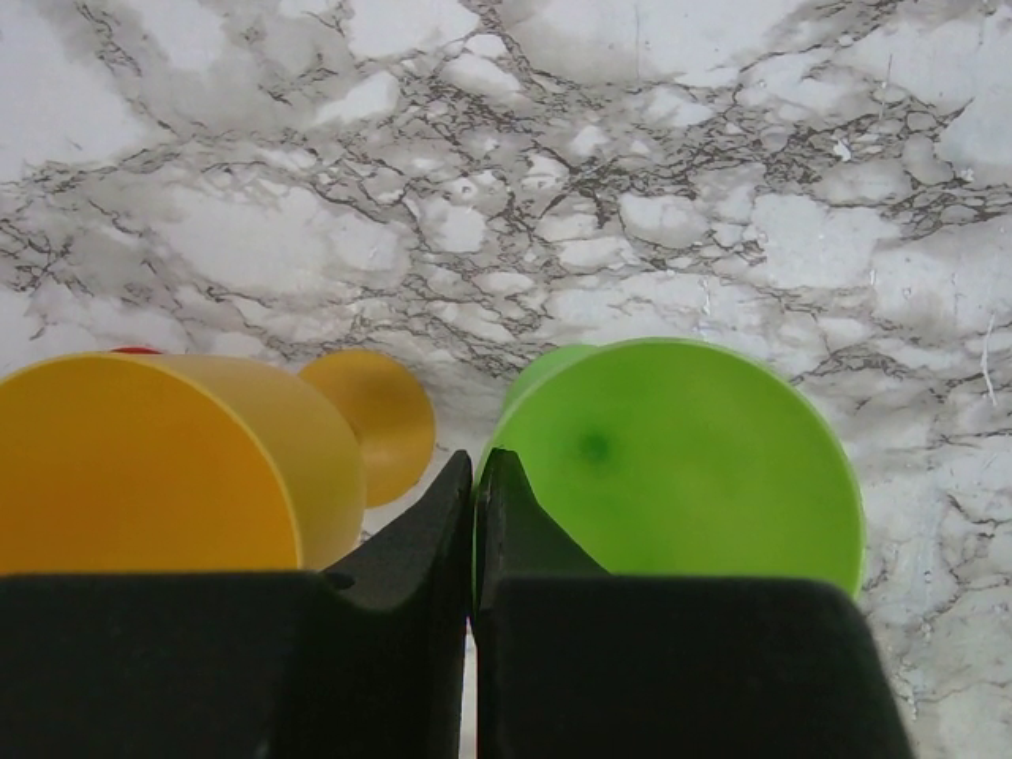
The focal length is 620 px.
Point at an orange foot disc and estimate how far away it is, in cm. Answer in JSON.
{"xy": [381, 399], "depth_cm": 28.5}
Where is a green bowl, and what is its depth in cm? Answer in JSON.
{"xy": [672, 454], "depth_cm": 18.3}
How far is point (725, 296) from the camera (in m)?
0.277
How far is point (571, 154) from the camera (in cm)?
27.5
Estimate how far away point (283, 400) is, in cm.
14.8
